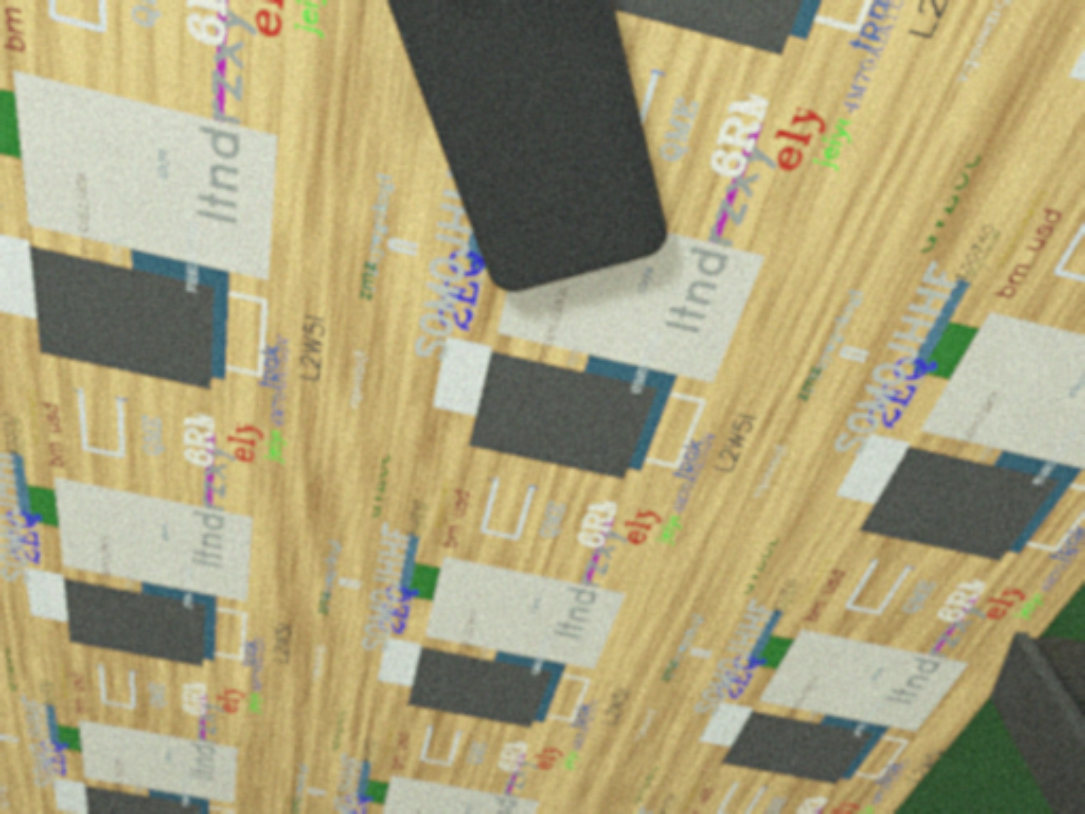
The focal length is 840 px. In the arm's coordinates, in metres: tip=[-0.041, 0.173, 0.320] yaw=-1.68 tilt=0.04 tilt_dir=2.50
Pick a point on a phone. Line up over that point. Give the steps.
Phone: at (537, 132)
Where the gripper would land: (544, 100)
Error right in the picture ≈ -0.003 m
Error up in the picture ≈ -0.010 m
Picture right, in the arm's axes = (cos(yaw), sin(yaw)) = (cos(-1.68), sin(-1.68)) = (-0.109, -0.994)
Picture up, in the arm's axes = (-sin(yaw), cos(yaw)) = (0.994, -0.109)
Move = error right × picture right + error up × picture up = -0.003 × (-0.109, -0.994) + (-0.010) × (0.994, -0.109) = (-0.010, 0.004) m
Target = tip + move = (-0.041, 0.173) + (-0.010, 0.004) = (-0.051, 0.177) m
Distance to move = √((-0.010)² + 0.004²) = 0.011 m
Lined up to begin with (within 0.02 m)? 0.011 < 0.02, so yes
